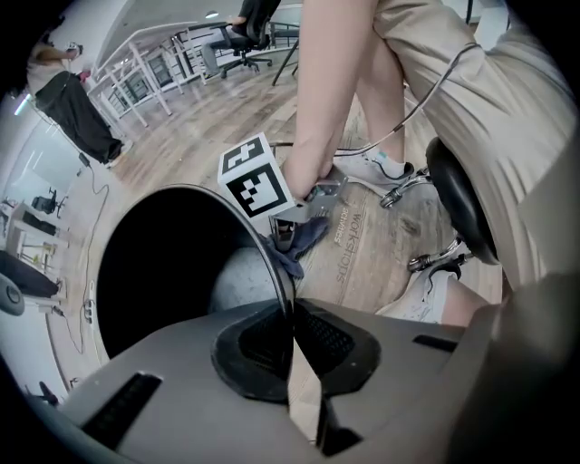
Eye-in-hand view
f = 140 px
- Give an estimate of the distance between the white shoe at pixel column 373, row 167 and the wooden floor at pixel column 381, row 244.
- I'd say 20.7cm.
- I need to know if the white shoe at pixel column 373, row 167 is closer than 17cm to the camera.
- No.
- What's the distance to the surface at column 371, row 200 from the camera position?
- Roughly 37.4cm.
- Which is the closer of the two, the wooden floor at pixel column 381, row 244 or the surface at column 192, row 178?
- The closer one is the wooden floor at pixel column 381, row 244.
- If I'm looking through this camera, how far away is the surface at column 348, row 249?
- Approximately 32.9cm.
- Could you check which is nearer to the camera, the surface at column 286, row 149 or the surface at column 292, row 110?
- Should be the surface at column 286, row 149.
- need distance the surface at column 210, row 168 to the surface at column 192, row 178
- Around 7.9cm.
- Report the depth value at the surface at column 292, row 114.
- Close to 53.5cm.
